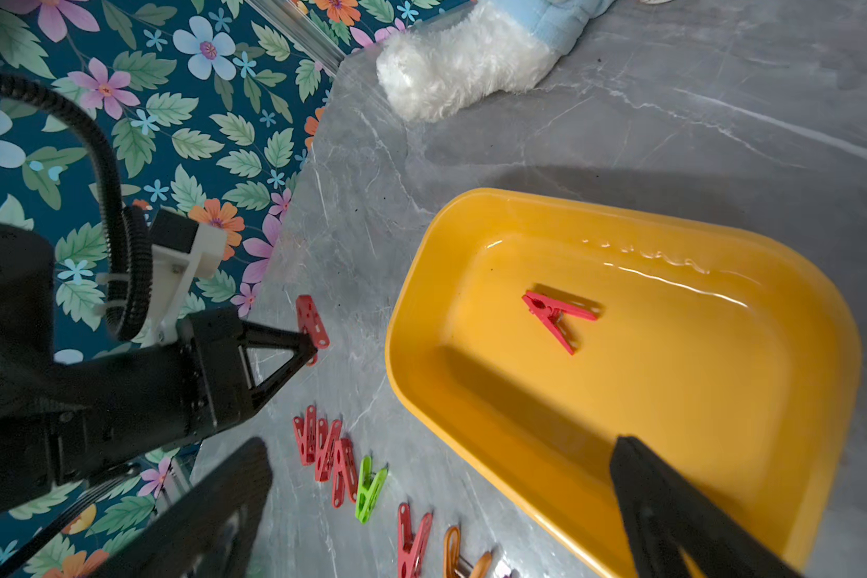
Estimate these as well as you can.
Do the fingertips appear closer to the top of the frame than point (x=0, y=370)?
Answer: No.
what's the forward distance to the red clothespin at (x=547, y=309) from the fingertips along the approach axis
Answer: Approx. 159 millimeters.
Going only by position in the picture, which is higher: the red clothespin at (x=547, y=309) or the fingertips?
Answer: The red clothespin at (x=547, y=309).
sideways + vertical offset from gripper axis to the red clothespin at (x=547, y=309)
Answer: Right by 86 millimeters, down by 64 millimeters.
